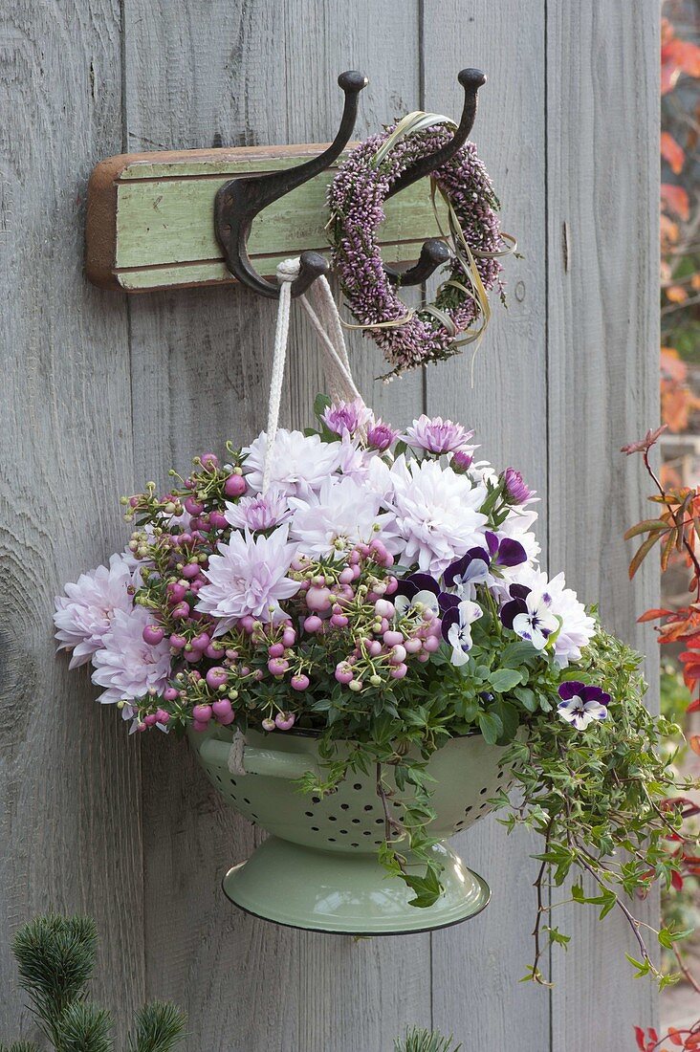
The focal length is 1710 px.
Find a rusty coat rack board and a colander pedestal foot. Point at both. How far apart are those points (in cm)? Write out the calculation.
Rusty coat rack board: pixel (251, 211), depth ~ 124.1 cm
Colander pedestal foot: pixel (347, 891), depth ~ 116.7 cm
Offset across the image ~ 48.2 cm
Depth offset = 124.1 - 116.7 = 7.4 cm
Total distance = sqrt(offset across the image**2 + depth offset**2) = sqrt(48.2**2 + 7.4**2) = 48.8 cm
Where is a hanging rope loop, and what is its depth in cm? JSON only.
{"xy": [325, 339], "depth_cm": 125.8}
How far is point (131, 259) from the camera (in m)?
1.189
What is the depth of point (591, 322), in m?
1.626
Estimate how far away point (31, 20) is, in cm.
116.3
